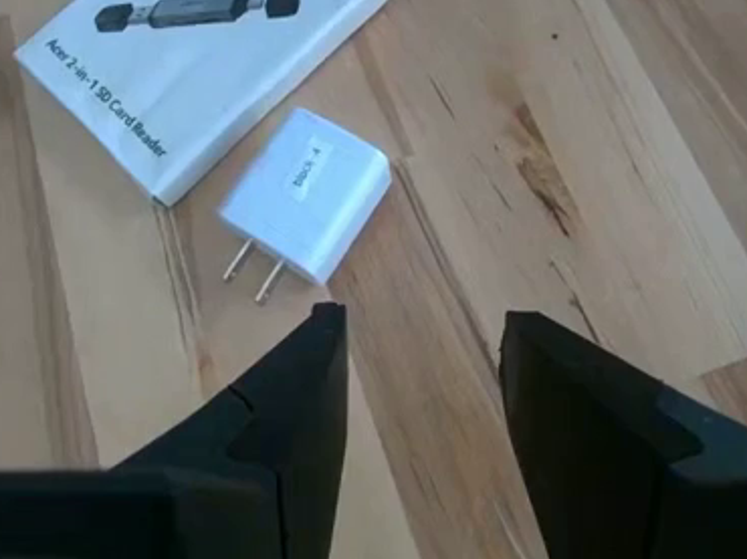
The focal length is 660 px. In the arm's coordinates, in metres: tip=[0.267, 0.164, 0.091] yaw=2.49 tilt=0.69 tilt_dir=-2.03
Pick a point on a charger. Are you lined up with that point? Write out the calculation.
Charger: pixel (309, 190)
Where the gripper would land if it went straight down: (454, 376)
Offset right in the image ≈ -0.042 m
Offset up in the image ≈ 0.055 m
Image right, in the arm's axes = (cos(yaw), sin(yaw)) = (cos(2.49), sin(2.49)) = (-0.795, 0.606)
Image up, in the arm's axes = (-sin(yaw), cos(yaw)) = (-0.606, -0.795)
Move = offset right × image right + offset up × image up = -0.042 × (-0.795, 0.606) + 0.055 × (-0.606, -0.795) = (0.000, -0.069) m
New position = tip + move = (0.267, 0.164) + (0.000, -0.069) = (0.267, 0.095) m
Length of the move = √(0.000² + (-0.069)²) = 0.069 m
Lined up (within 0.02 m)? 0.069 ≥ 0.02, so no
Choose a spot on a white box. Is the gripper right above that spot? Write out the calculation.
White box: pixel (180, 49)
Where the gripper would land if it went straight down: (454, 376)
Offset right in the image ≈ -0.094 m
Offset up in the image ≈ 0.115 m
Image right, in the arm's axes = (cos(yaw), sin(yaw)) = (cos(2.49), sin(2.49)) = (-0.795, 0.606)
Image up, in the arm's axes = (-sin(yaw), cos(yaw)) = (-0.606, -0.795)
Move = offset right × image right + offset up × image up = -0.094 × (-0.795, 0.606) + 0.115 × (-0.606, -0.795) = (0.005, -0.148) m
New position = tip + move = (0.267, 0.164) + (0.005, -0.148) = (0.272, 0.016) m
Length of the move = √(0.005² + (-0.148)²) = 0.148 m
Lined up (within 0.02 m)? 0.148 ≥ 0.02, so no
